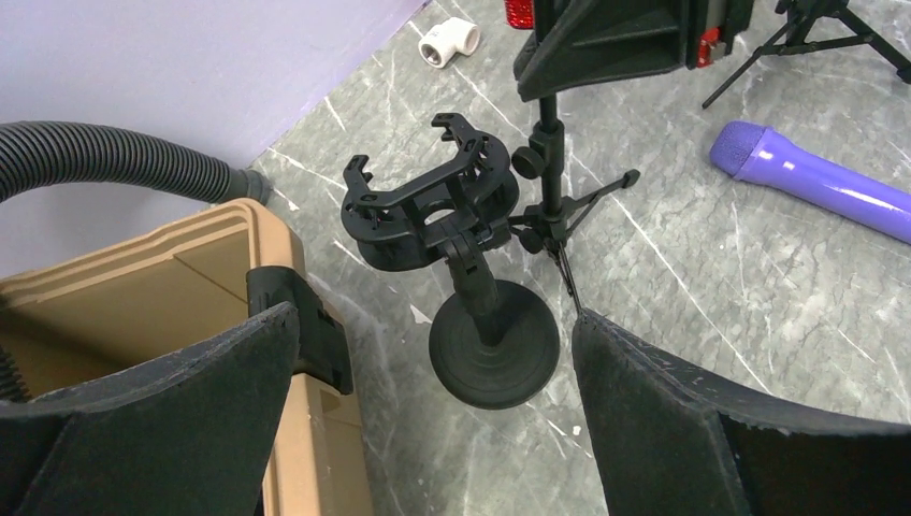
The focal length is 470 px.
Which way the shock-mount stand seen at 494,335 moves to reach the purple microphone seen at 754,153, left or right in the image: right.
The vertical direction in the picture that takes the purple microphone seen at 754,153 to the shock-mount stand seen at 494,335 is down.
